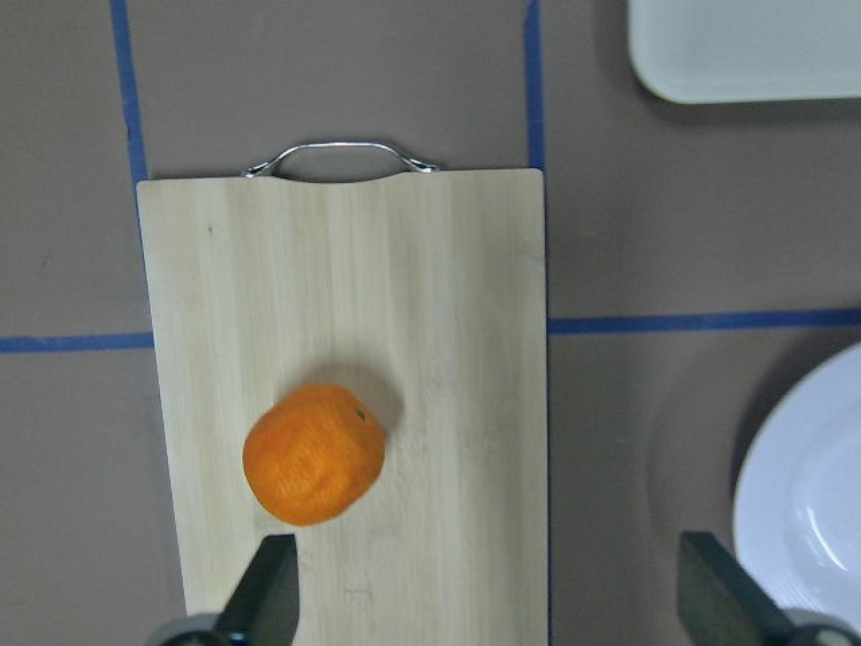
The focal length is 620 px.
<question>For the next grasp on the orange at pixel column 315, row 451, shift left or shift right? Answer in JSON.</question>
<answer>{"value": "left"}</answer>
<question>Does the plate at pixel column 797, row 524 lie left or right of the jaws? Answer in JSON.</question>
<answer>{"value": "right"}</answer>
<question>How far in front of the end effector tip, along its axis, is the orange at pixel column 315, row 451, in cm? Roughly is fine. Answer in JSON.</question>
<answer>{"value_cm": 16}</answer>
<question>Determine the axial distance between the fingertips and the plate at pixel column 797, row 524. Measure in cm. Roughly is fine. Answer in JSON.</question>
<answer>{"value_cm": 22}</answer>
